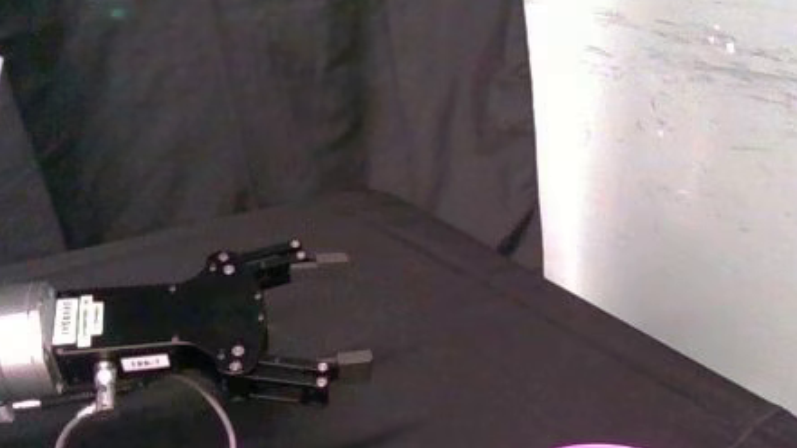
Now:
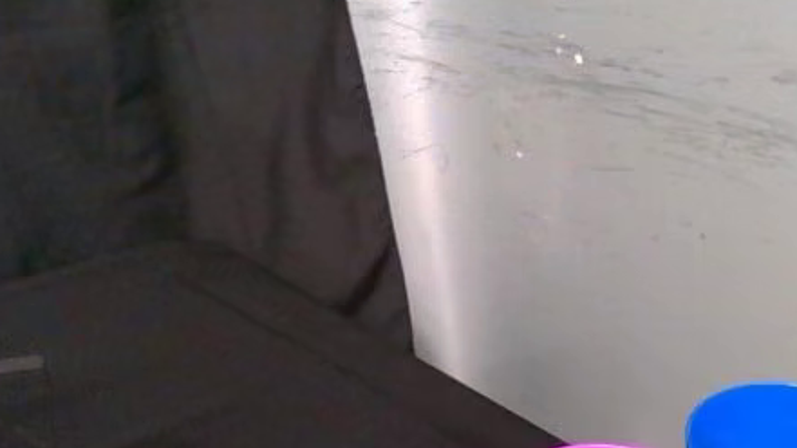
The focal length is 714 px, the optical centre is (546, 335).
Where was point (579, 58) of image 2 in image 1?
[730, 47]
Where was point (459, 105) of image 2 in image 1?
[608, 85]
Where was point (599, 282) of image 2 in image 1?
[726, 253]
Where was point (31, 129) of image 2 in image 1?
[260, 87]
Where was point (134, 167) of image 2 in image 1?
[331, 124]
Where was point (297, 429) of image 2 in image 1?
[491, 345]
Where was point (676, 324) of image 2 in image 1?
out of view
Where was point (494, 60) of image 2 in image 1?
[647, 45]
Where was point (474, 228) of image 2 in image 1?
[608, 199]
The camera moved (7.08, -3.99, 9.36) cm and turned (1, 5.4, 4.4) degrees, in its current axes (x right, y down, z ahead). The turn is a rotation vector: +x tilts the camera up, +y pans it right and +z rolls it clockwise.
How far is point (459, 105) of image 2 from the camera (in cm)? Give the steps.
Same point in image 1: (608, 85)
Lens distortion: small
With the camera's turn undone = (608, 85) rotated by (-1, -5.4, -4.4) degrees = (522, 98)
Disparity in x = 522 - 459 = 63 px
Pixels from centre = 522 - 546 = -24 px
Depth = (focal length * move right - pixels from centre * move ahead) / disparity = (714 * 7.08 - (-24) * 9.36) / 63 = (5055.12 - (-224.64)) / 63 = 5279.76 / 63 = 83.8 cm
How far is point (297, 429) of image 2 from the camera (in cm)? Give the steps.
Same point in image 1: (491, 345)
Lens distortion: small
With the camera's turn undone = (491, 345) rotated by (-1, -5.4, -4.4) degrees = (424, 365)
Disparity in x = 424 - 297 = 127 px
Pixels from centre = 424 - 546 = -122 px
Depth = (focal length * move right - pixels from centre * move ahead) / disparity = (714 * 7.08 - (-122) * 9.36) / 127 = (5055.12 - (-1141.92)) / 127 = 6197.04 / 127 = 48.8 cm
